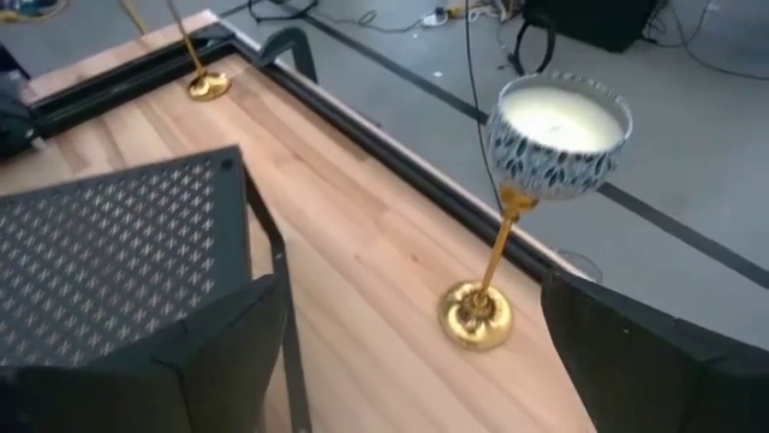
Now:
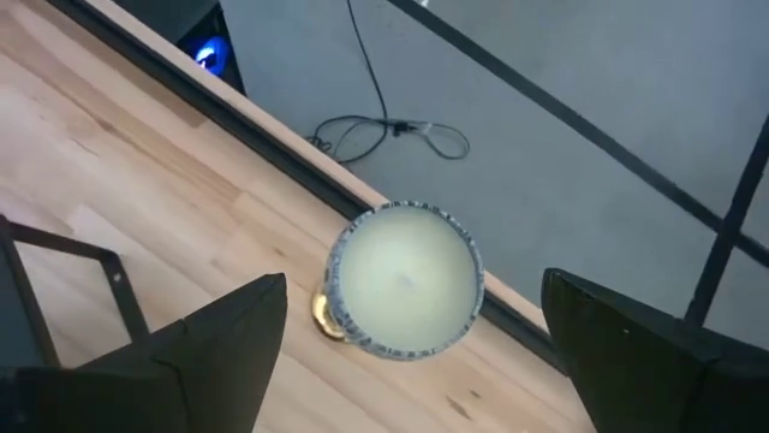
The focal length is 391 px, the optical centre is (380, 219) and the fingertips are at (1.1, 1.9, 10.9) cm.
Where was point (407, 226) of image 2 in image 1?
[555, 101]
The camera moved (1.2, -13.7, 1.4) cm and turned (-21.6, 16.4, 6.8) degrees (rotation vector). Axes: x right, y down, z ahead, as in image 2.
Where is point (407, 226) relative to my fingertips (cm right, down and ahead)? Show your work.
Same point in image 1: (555, 101)
Lens distortion: small
Corrected for the turn = (555, 101) rotated by (21.6, -16.4, -6.8) degrees = (429, -88)
Parallax in y = -88 - 226 = -314 px
Pixels from centre = -88 - 219 = -307 px
Depth = (focal length × move down - pixels from centre × move ahead) / parallax = (391 × (-13.7) - (-307) × 1.4) / (-314) = (-5356.7 - (-429.8)) / (-314) = -4926.9 / (-314) = 15.7 cm
Right of the camera = (x - centre x) × depth / focal length = (407 - 380) × 15.7 / 391 = 1.1 cm
Down from the camera = (y - centre y) × depth / focal length = (226 - 219) × 15.7 / 391 = 0.3 cm
Offset = (right, down, depth) - fingertips = (1.1, 0.3, 15.7) - (1.1, 1.9, 10.9) = (0.0, -1.6, 4.8) cm
Would the fingertips close on that exact spot? no
